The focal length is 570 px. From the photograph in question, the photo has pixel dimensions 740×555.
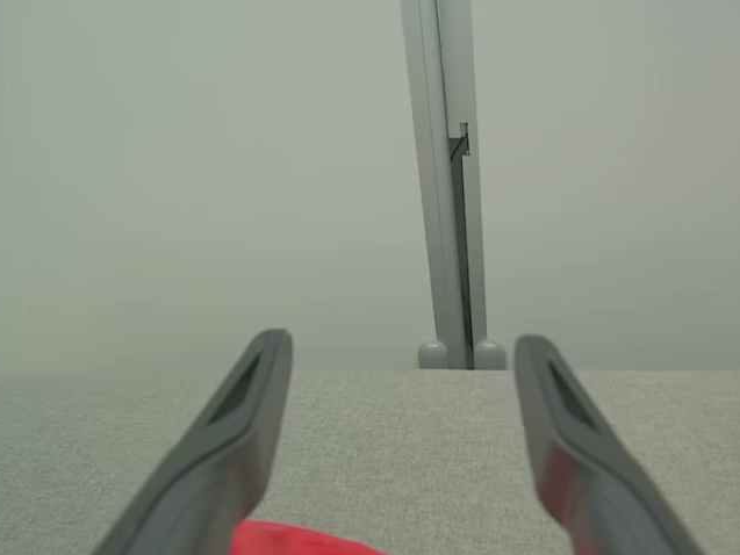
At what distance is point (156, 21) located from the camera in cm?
65.8

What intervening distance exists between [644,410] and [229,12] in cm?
56.8

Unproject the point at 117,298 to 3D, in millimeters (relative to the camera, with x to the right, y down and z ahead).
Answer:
(-350, 30, 819)

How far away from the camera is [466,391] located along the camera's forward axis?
381 mm

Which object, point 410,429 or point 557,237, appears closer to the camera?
point 410,429

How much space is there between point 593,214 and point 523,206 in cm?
7.4

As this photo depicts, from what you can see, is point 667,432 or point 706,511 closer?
point 706,511

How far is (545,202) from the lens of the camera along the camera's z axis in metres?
0.612

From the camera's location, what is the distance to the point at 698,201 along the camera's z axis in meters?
0.567

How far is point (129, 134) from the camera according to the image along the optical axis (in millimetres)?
718

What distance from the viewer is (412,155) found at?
2.080 feet

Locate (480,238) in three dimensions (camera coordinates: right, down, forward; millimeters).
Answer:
(127, -45, 649)

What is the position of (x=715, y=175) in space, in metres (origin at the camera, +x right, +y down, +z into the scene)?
(0.348, -0.104, 0.555)

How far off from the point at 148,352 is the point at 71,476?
52.3 cm

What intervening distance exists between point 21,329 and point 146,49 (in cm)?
48.8

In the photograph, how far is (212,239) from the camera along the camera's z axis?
741 mm

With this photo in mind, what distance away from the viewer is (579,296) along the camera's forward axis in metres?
0.639

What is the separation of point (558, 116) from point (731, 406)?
0.354 m

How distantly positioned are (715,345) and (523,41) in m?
0.394

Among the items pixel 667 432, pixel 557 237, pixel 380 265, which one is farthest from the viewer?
pixel 380 265

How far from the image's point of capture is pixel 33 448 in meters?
0.375

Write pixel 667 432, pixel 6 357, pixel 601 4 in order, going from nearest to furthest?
pixel 667 432 < pixel 601 4 < pixel 6 357

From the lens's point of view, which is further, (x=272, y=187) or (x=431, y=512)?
(x=272, y=187)
